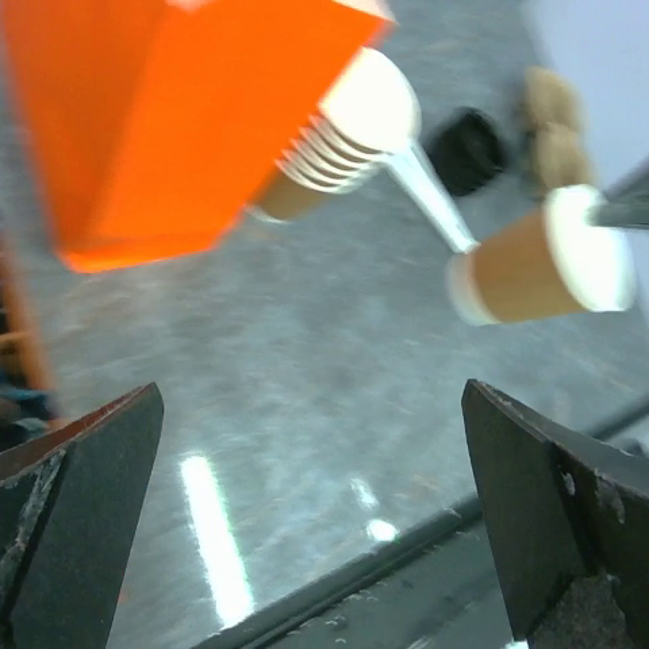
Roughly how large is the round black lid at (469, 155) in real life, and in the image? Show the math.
Physical size ≈ 8.6 cm
Edges: (447, 120), (488, 185)
Size in pixels = √((488 - 447)² + (185 - 120)²) = 77 px
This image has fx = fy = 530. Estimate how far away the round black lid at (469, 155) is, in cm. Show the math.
Distance from the camera = focal length · physical size / size in pixels = 530 · 8.6 / 77 = 59.2 cm
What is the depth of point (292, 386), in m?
0.464
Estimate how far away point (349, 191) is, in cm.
55.9
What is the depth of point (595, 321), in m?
0.733
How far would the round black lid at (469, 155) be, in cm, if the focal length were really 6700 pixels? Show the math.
Distance from the camera = focal length · physical size / size in pixels = 6700 · 8.6 / 77 = 748.3 cm
